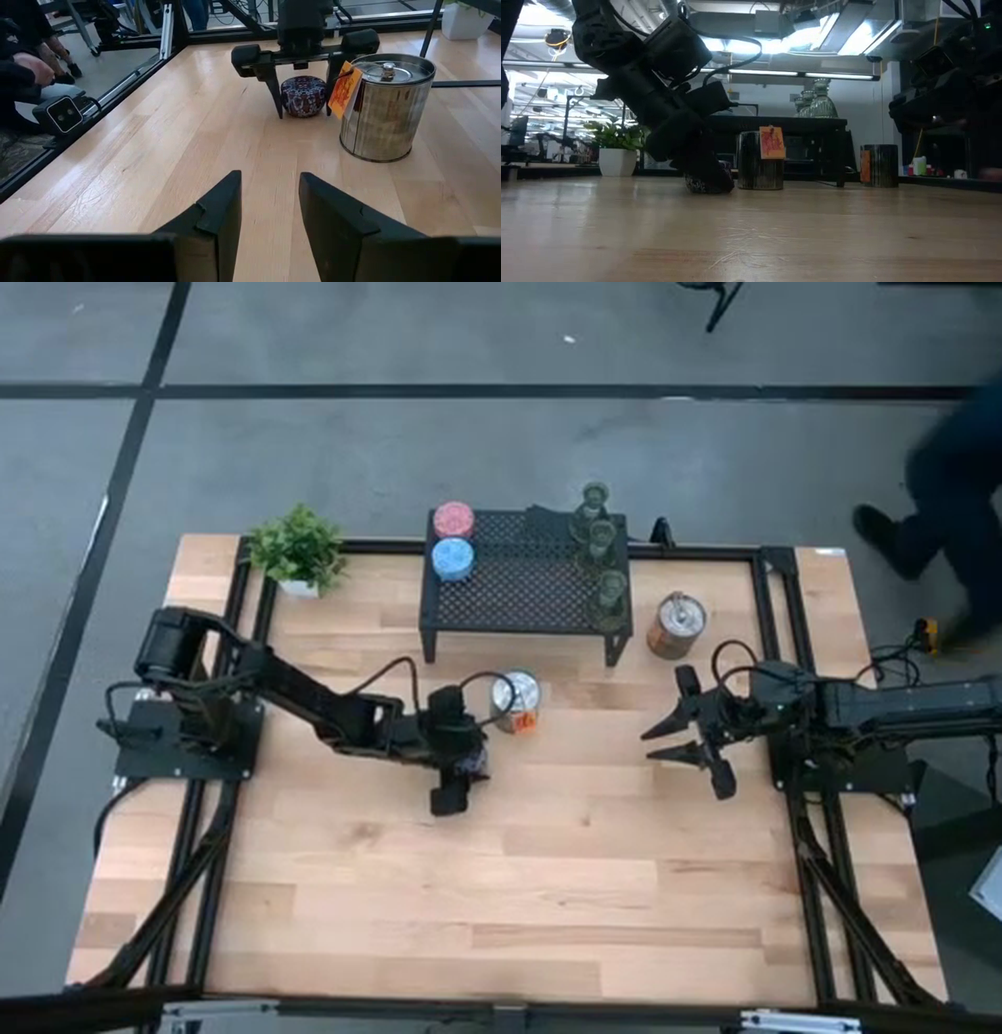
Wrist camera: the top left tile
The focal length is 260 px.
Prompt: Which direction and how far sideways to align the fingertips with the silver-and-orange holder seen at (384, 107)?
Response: right 0.112 m

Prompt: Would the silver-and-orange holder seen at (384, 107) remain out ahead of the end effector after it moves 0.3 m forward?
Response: no

